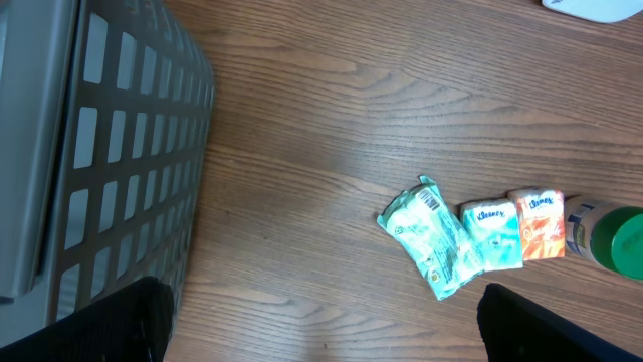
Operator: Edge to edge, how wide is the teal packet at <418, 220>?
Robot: Close to 64 mm.
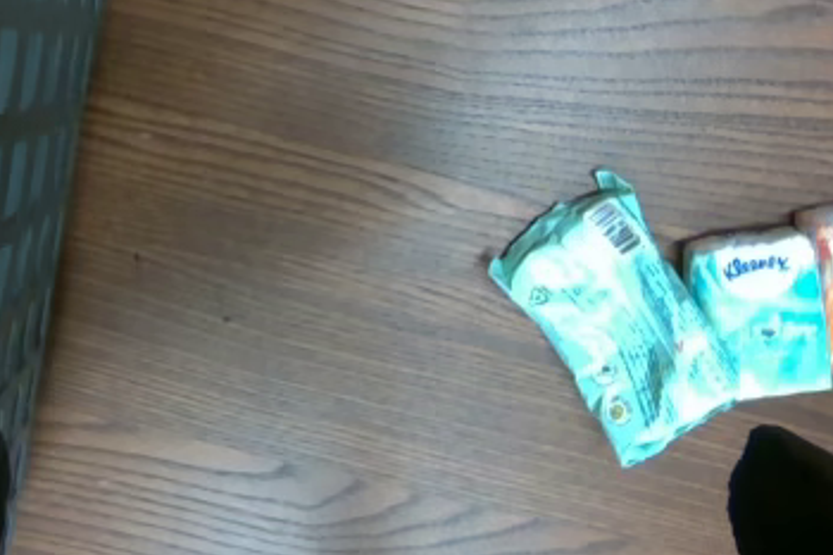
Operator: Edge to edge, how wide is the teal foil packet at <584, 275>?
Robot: Close to 65 mm.
